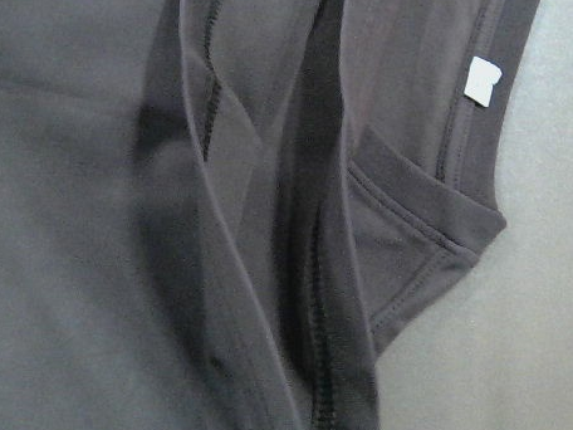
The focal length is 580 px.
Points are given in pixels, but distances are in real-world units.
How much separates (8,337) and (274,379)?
8.9cm

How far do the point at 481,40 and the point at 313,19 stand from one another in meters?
0.07

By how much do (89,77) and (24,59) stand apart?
24 millimetres

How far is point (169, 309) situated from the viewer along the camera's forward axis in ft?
0.66

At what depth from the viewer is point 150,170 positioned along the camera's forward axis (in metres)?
0.21

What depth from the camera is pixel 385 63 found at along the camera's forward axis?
233mm

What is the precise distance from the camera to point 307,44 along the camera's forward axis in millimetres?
232

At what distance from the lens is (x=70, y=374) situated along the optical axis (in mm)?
191

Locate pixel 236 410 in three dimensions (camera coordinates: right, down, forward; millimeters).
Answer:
(-15, 61, 184)

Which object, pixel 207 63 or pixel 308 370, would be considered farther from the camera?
pixel 207 63

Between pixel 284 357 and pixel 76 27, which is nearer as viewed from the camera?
pixel 284 357

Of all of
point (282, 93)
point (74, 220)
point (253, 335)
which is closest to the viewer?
point (253, 335)

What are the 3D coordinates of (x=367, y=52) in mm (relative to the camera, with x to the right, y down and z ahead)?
(33, -66, 231)

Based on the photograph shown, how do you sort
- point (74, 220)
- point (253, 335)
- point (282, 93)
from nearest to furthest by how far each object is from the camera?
point (253, 335), point (74, 220), point (282, 93)

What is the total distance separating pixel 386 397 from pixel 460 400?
27 mm

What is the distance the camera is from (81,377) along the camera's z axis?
19.1 centimetres

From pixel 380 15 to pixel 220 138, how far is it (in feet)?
0.28

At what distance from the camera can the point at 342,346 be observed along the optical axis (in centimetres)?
19.3

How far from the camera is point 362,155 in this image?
22.1 centimetres

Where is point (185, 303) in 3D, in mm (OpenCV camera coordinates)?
(-35, 30, 202)

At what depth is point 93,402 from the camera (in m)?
0.19

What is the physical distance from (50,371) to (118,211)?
0.186 feet

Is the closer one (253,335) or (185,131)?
(253,335)
